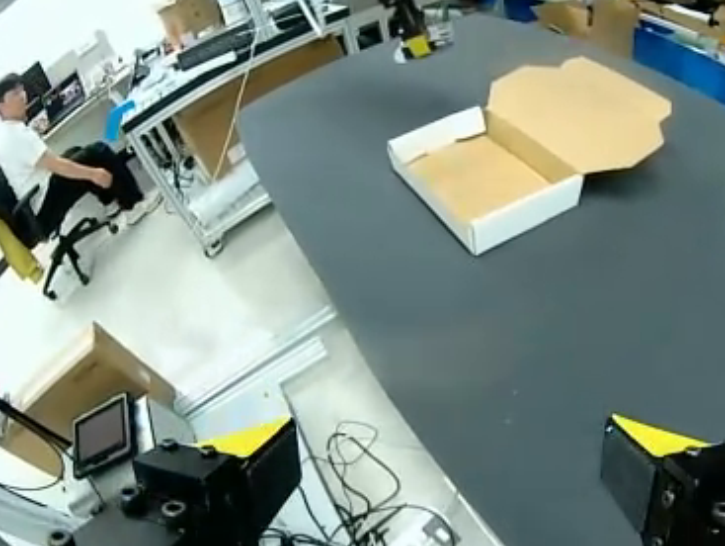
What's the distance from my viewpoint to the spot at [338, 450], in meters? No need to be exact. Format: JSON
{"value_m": 1.05}
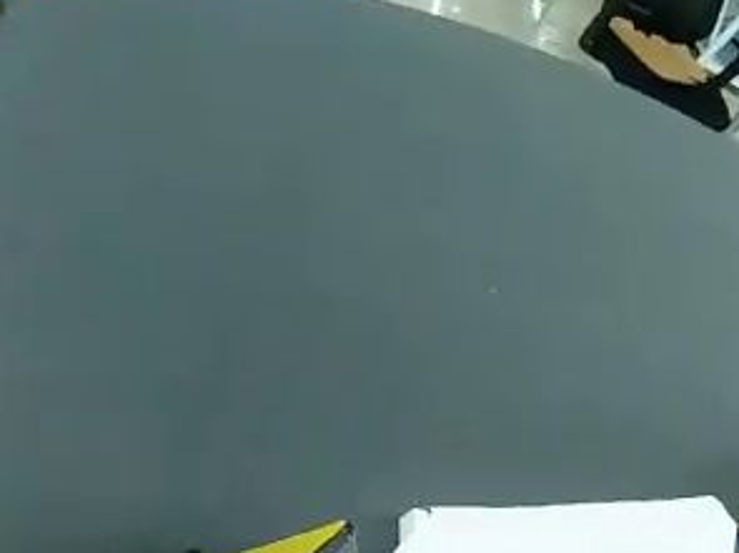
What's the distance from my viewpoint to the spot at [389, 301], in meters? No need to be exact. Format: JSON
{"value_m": 0.34}
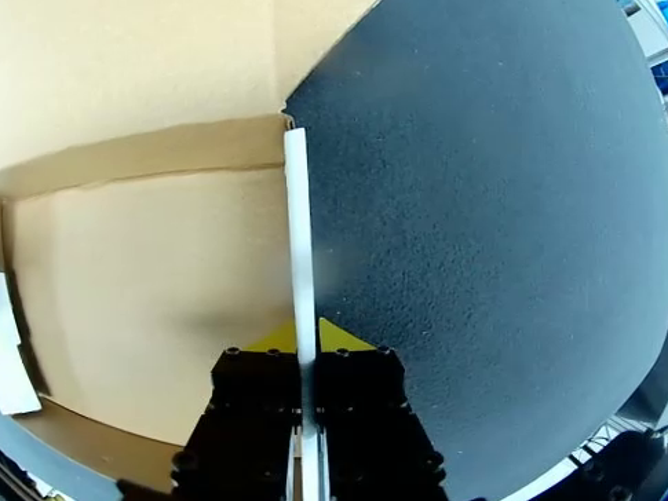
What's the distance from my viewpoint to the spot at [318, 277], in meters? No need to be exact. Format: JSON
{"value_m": 0.11}
